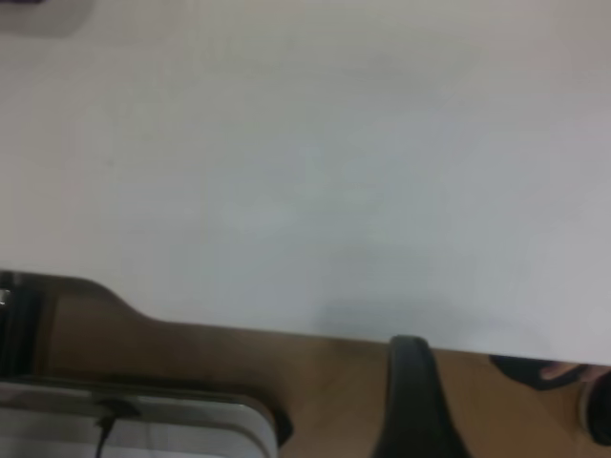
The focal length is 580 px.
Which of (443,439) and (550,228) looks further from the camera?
(550,228)

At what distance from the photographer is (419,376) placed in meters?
0.104

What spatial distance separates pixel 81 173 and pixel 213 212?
0.322 feet

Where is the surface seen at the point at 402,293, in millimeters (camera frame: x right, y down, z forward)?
(73, 42, 414)

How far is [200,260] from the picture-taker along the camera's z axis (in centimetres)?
41.4

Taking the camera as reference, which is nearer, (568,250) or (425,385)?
(425,385)

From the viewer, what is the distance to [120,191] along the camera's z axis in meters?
0.419

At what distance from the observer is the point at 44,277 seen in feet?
1.344

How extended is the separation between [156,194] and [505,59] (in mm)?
279

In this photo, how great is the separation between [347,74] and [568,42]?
0.170 meters

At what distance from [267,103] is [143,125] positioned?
0.092 metres

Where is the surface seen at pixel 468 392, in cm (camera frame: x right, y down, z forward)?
(29.5, 27.9, 102.7)

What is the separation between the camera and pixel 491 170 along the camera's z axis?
0.429 meters

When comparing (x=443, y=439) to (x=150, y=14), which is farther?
(x=150, y=14)

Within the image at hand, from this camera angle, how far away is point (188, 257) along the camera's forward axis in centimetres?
41.4

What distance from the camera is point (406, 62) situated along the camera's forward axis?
438 millimetres

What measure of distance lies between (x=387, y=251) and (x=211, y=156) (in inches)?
5.71

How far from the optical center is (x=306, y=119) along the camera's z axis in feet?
1.411

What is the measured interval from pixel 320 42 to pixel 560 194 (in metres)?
0.210

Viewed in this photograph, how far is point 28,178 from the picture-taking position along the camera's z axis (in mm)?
418

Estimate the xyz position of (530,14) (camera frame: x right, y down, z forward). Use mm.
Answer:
(175, -167, 446)
